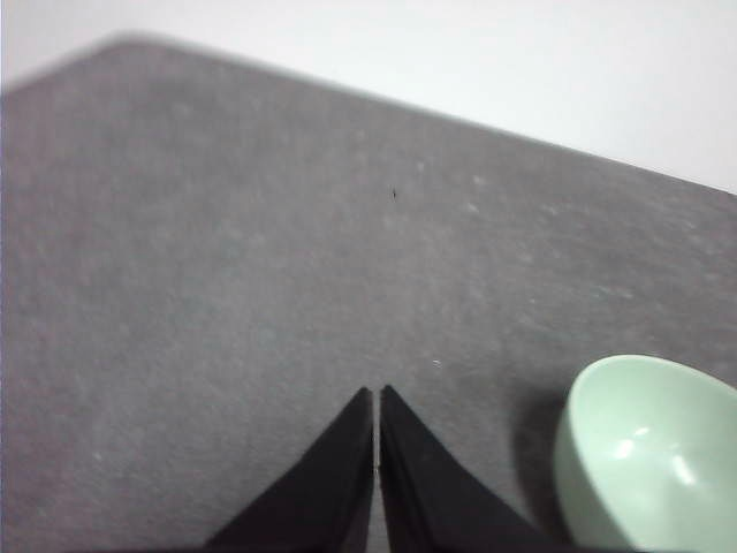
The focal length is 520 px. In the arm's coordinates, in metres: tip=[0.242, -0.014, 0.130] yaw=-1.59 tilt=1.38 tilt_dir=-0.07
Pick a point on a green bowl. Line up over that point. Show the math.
Green bowl: at (650, 456)
Going straight down, the gripper lands: below the image
Error right in the image ≈ 0.176 m
Error up in the image ≈ 0.099 m
Image right, in the arm's axes = (cos(yaw), sin(yaw)) = (cos(-1.59), sin(-1.59)) = (-0.019, -1.000)
Image up, in the arm's axes = (-sin(yaw), cos(yaw)) = (1.000, -0.019)
Move = error right · image right + error up · image up = 0.176 · (-0.019, -1.000) + 0.099 · (1.000, -0.019) = (0.096, -0.178) m
Target = tip + move = (0.242, -0.014) + (0.096, -0.178) = (0.338, -0.192) m
Distance to move = √(0.096² + (-0.178)²) = 0.202 m
Lined up already (within 0.02 m)? 0.202 ≥ 0.02, so no
